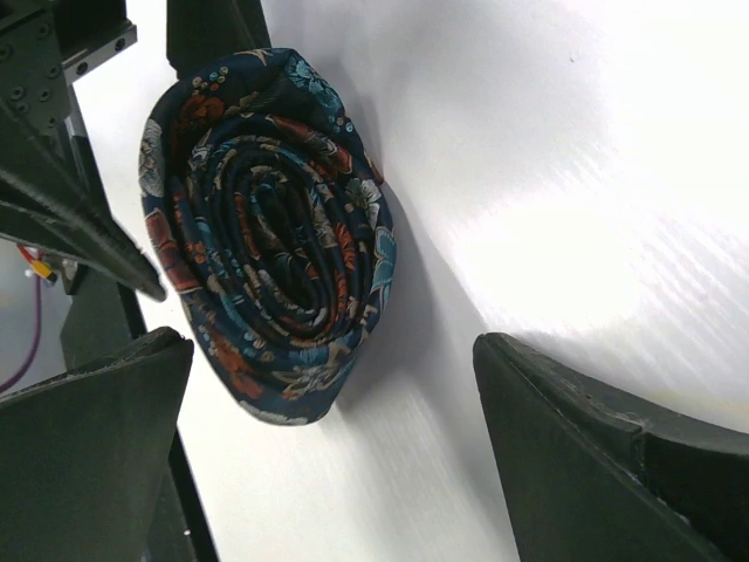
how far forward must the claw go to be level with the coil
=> 4.8 centimetres
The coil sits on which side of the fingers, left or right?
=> Left
